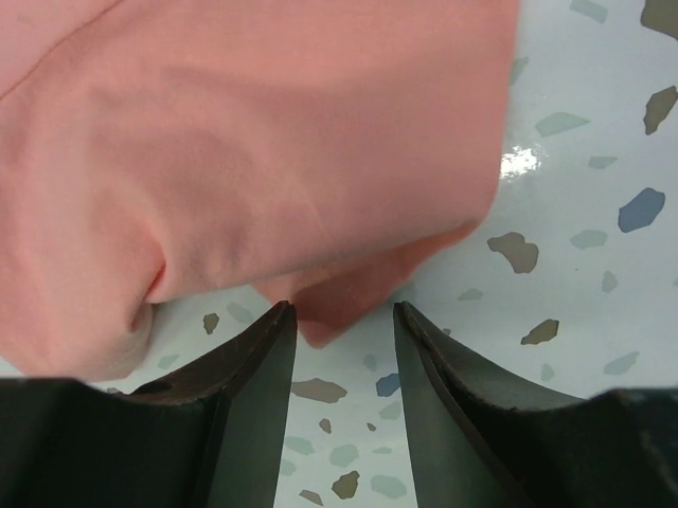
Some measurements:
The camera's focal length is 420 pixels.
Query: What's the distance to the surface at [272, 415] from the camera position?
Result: 10.5 cm
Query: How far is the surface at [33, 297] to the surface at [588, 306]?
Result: 19.1 cm
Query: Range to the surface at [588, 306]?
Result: 15.0 cm
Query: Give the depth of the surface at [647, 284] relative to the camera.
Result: 14.5 cm
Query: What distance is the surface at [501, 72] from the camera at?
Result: 12.1 cm
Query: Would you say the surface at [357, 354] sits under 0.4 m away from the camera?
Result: yes
